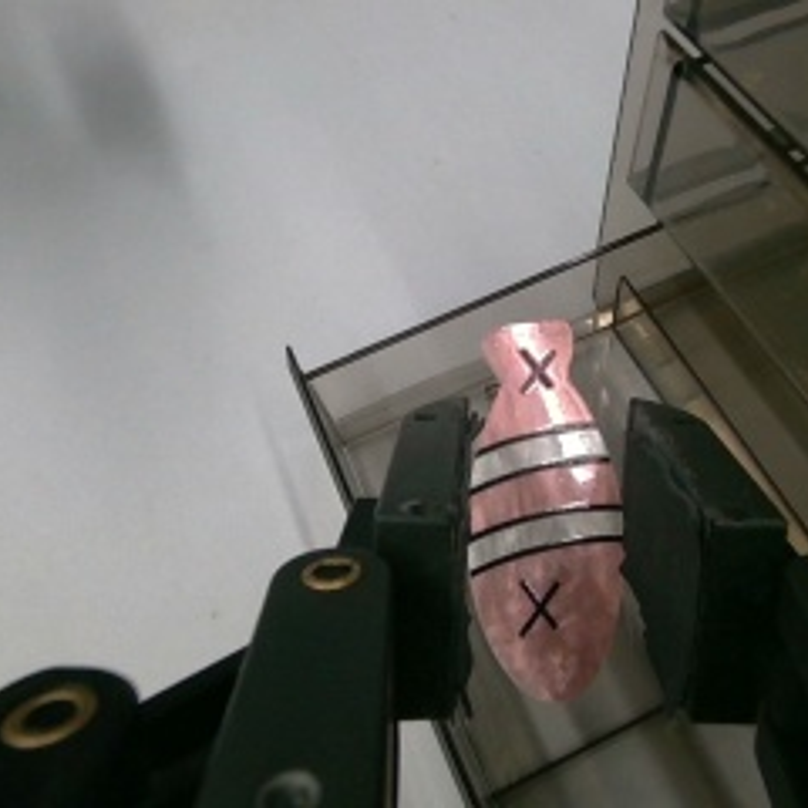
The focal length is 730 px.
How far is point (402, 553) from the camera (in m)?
0.069
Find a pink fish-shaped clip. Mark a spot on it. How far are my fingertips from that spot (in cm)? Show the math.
Where the fingertips would meet: pixel (531, 446), depth: about 11.2 cm
Pink fish-shaped clip: pixel (536, 506), depth: about 9.2 cm
Ahead = object depth - fingertip depth = 9.2 - 11.2 = -2.0 cm
Right of the fingertips: about -0.1 cm
Down from the fingertips: about 0.6 cm
Straight-line distance = sqrt(ahead^2 + right^2 + down^2) = sqrt((-2.0)^2 + (-0.1)^2 + 0.6^2) = 2.1 cm
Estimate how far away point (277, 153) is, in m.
0.203
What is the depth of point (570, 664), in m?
0.090
